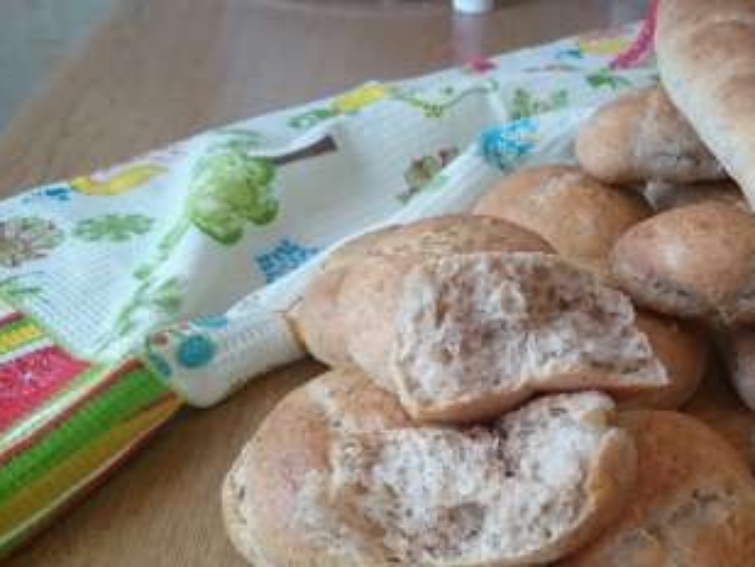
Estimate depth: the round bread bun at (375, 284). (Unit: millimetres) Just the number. 558
